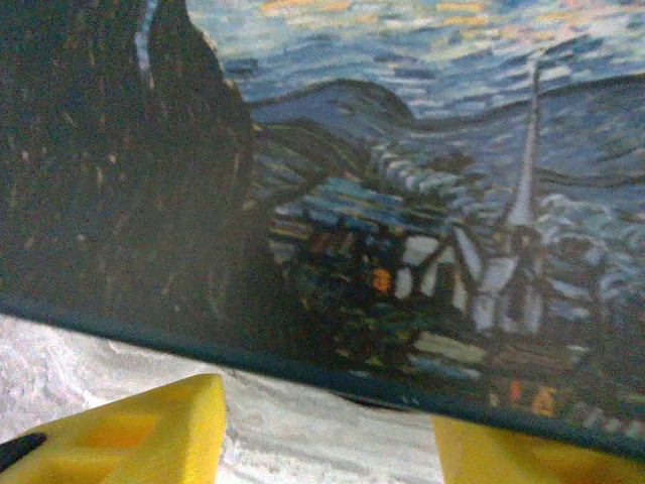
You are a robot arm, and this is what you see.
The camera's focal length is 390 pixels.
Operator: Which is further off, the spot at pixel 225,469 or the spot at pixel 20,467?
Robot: The spot at pixel 225,469 is more distant.
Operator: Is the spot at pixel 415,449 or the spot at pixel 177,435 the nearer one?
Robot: The spot at pixel 177,435, I think.
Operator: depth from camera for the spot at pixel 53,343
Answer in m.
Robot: The spot at pixel 53,343 sits about 0.124 metres away.
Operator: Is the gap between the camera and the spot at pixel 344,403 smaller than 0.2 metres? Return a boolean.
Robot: True
